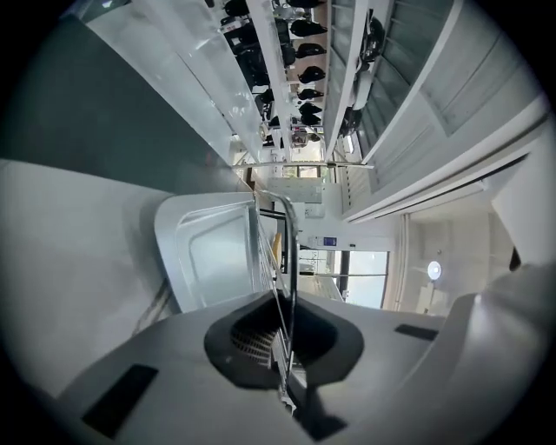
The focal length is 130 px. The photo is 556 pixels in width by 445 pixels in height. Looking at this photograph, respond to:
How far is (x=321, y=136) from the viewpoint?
54.96 inches

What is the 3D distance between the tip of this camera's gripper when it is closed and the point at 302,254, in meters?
4.320

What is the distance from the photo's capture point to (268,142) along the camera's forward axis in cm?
215.9

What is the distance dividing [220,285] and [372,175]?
3.492 m

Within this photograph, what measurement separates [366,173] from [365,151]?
2.172m

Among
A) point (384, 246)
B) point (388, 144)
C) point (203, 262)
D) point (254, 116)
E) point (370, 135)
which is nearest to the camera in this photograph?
point (203, 262)

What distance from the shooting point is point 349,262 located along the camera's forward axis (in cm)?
402.1

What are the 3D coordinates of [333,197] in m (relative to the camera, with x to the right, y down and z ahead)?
(1.942, -0.947, 4.222)

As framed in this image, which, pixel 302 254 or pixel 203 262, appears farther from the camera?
pixel 302 254

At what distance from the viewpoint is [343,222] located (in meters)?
4.099

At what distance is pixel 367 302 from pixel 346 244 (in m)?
2.351

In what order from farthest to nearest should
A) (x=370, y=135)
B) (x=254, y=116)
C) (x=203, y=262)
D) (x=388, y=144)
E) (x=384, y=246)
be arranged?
(x=384, y=246), (x=388, y=144), (x=254, y=116), (x=370, y=135), (x=203, y=262)

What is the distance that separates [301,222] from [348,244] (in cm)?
174.6

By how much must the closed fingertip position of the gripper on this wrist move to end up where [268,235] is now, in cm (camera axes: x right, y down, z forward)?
(-3.5, -1.8, 35.9)

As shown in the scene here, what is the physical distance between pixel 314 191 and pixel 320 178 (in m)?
0.524

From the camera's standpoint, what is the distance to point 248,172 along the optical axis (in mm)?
2651

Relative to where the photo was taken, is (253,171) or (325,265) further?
(325,265)

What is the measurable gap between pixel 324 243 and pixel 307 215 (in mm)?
1094

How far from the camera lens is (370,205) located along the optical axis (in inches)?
94.33

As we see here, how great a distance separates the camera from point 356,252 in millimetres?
4001

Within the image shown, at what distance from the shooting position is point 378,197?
2.096 m

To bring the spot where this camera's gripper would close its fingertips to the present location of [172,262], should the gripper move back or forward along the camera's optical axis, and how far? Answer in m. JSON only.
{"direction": "back", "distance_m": 0.025}

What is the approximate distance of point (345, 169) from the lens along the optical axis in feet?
13.913

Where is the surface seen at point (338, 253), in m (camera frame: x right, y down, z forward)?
(2.077, 0.937, 4.100)

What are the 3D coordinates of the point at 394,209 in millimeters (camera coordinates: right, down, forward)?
(2327, -323, 2049)

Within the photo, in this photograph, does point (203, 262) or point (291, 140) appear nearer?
point (203, 262)

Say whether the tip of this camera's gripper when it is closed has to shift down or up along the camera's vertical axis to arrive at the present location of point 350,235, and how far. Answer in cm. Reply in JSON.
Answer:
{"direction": "down", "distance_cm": 27.1}
